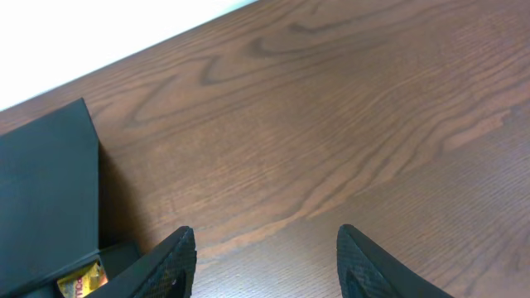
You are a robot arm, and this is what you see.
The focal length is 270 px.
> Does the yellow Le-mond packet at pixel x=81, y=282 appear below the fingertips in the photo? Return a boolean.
True.
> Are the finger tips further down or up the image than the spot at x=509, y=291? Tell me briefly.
The finger tips are further up in the image.
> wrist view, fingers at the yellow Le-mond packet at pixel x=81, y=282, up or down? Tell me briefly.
Down, toward the yellow Le-mond packet at pixel x=81, y=282.
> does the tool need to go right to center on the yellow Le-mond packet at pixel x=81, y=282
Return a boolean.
False
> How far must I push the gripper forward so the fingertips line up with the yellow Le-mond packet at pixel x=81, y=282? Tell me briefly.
Roughly 16.9 centimetres.
